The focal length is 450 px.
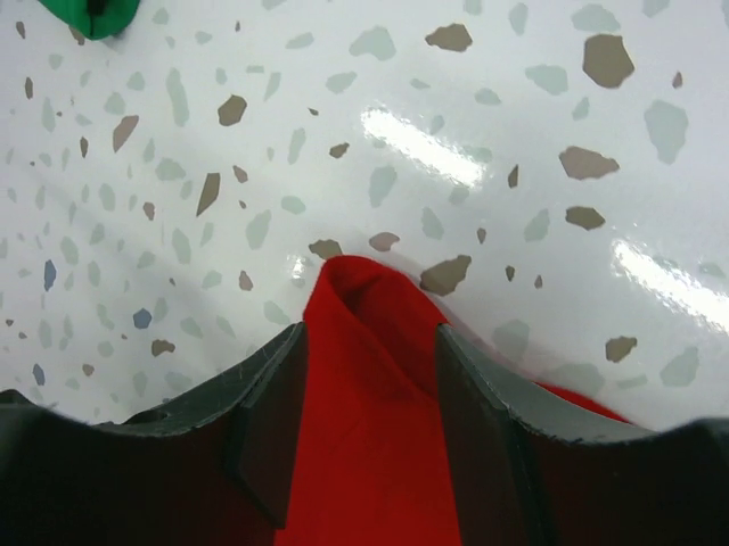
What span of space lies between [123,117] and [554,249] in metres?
0.249

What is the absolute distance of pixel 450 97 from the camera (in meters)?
0.188

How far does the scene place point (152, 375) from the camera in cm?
26.9

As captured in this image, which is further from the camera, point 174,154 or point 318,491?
point 174,154

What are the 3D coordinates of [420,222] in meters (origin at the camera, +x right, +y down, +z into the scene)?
(0.021, -0.025, 0.198)

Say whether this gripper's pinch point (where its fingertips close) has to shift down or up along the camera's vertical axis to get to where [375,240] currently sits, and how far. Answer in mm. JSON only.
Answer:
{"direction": "up", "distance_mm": 36}

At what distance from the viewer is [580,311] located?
0.577 ft

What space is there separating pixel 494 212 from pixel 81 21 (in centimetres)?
24.2

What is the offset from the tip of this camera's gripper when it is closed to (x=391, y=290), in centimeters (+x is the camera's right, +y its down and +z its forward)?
(0.9, -1.3, 4.7)

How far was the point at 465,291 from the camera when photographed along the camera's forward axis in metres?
0.193

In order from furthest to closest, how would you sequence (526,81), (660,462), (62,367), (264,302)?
(62,367), (264,302), (526,81), (660,462)

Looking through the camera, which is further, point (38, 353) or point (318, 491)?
point (38, 353)

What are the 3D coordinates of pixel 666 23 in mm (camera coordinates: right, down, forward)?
(104, -91, 157)

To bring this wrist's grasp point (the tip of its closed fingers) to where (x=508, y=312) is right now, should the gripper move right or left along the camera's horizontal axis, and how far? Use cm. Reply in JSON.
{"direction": "right", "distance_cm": 5.8}

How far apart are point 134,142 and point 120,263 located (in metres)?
0.073

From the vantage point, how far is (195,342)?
254mm

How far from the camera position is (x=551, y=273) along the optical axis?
179mm

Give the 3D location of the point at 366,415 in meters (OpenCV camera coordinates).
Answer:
(-0.003, 0.063, 0.207)

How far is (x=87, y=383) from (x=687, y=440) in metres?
0.340

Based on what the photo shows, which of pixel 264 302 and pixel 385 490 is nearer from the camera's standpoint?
pixel 385 490

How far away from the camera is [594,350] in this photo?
0.175 metres

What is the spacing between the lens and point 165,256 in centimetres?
25.7

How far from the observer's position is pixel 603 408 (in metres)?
0.175

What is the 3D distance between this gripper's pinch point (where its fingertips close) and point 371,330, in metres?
0.051

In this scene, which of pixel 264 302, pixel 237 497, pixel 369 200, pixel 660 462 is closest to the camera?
pixel 660 462

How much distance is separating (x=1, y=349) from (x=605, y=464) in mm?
414

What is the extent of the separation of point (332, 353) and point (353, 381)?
0.016m
